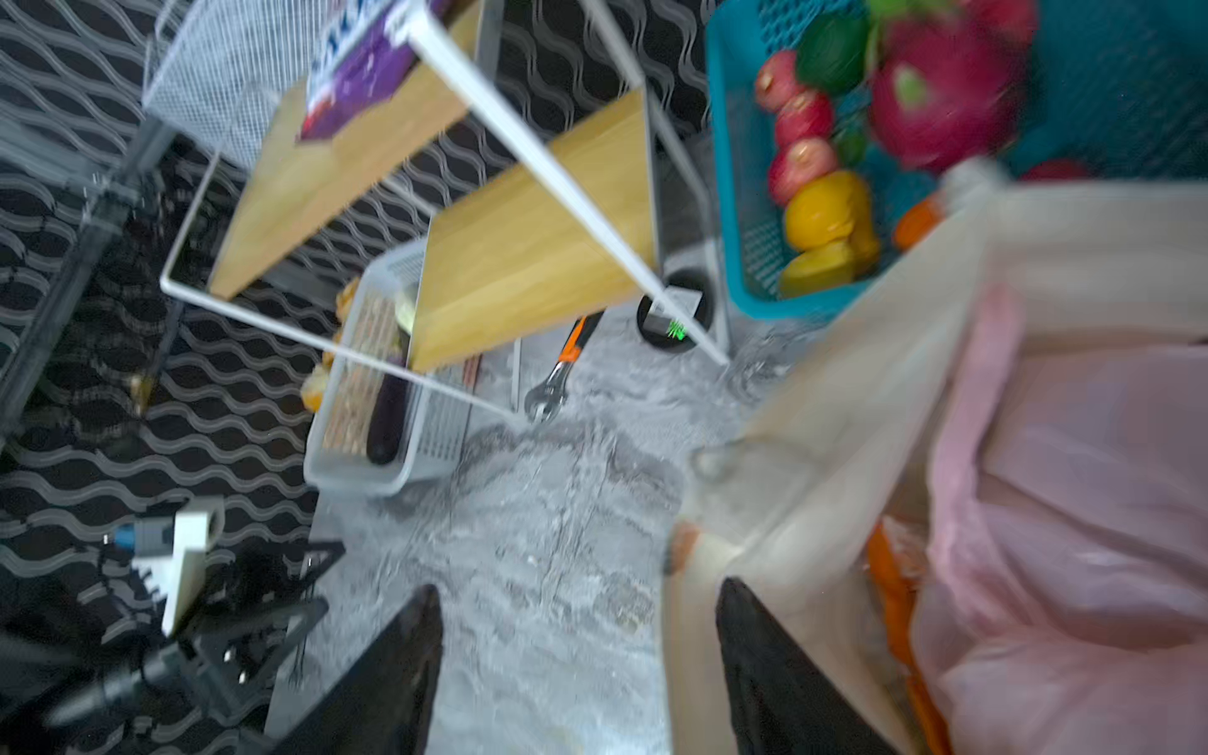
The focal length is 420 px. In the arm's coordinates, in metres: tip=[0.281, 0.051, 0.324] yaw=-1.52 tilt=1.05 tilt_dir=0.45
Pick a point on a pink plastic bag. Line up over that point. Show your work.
Pink plastic bag: pixel (1077, 523)
Spot straight below the gripper: (679, 599)
Error right in the picture ≈ 0.123 m
Error up in the picture ≈ 0.023 m
Picture right, in the arm's axes = (cos(yaw), sin(yaw)) = (cos(-1.52), sin(-1.52)) = (0.051, -0.999)
Picture up, in the arm's axes = (-sin(yaw), cos(yaw)) = (0.999, 0.051)
Move = error right * picture right + error up * picture up = 0.123 * (0.051, -0.999) + 0.023 * (0.999, 0.051) = (0.029, -0.122) m
Target = tip + move = (0.281, 0.051) + (0.029, -0.122) = (0.310, -0.071) m
Distance to move = sqrt(0.029^2 + (-0.122)^2) = 0.125 m
Already lined up (within 0.02 m)? 0.125 >= 0.02, so no
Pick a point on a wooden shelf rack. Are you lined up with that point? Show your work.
Wooden shelf rack: pixel (523, 250)
Spot straight below the gripper: (679, 599)
Error right in the picture ≈ -0.155 m
Error up in the picture ≈ 0.271 m
Picture right, in the arm's axes = (cos(yaw), sin(yaw)) = (cos(-1.52), sin(-1.52)) = (0.051, -0.999)
Picture up, in the arm's axes = (-sin(yaw), cos(yaw)) = (0.999, 0.051)
Move = error right * picture right + error up * picture up = -0.155 * (0.051, -0.999) + 0.271 * (0.999, 0.051) = (0.263, 0.169) m
Target = tip + move = (0.281, 0.051) + (0.263, 0.169) = (0.544, 0.220) m
Distance to move = sqrt(0.263^2 + 0.169^2) = 0.313 m
Lined up (within 0.02 m)? 0.313 >= 0.02, so no
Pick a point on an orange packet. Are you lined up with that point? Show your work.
Orange packet: pixel (898, 608)
Spot straight below the gripper: (679, 599)
Error right in the picture ≈ 0.061 m
Error up in the picture ≈ -0.006 m
Picture right, in the arm's axes = (cos(yaw), sin(yaw)) = (cos(-1.52), sin(-1.52)) = (0.051, -0.999)
Picture up, in the arm's axes = (-sin(yaw), cos(yaw)) = (0.999, 0.051)
Move = error right * picture right + error up * picture up = 0.061 * (0.051, -0.999) + (-0.006) * (0.999, 0.051) = (-0.003, -0.061) m
Target = tip + move = (0.281, 0.051) + (-0.003, -0.061) = (0.278, -0.010) m
Distance to move = sqrt((-0.003)^2 + (-0.061)^2) = 0.061 m
Lined up (within 0.02 m)? 0.061 >= 0.02, so no
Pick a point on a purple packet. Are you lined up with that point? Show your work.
Purple packet: pixel (366, 86)
Spot straight below the gripper: (679, 599)
Error right in the picture ≈ -0.102 m
Error up in the picture ≈ 0.216 m
Picture right, in the arm's axes = (cos(yaw), sin(yaw)) = (cos(-1.52), sin(-1.52)) = (0.051, -0.999)
Picture up, in the arm's axes = (-sin(yaw), cos(yaw)) = (0.999, 0.051)
Move = error right * picture right + error up * picture up = -0.102 * (0.051, -0.999) + 0.216 * (0.999, 0.051) = (0.211, 0.113) m
Target = tip + move = (0.281, 0.051) + (0.211, 0.113) = (0.492, 0.164) m
Distance to move = sqrt(0.211^2 + 0.113^2) = 0.239 m
Lined up (within 0.02 m)? 0.239 >= 0.02, so no
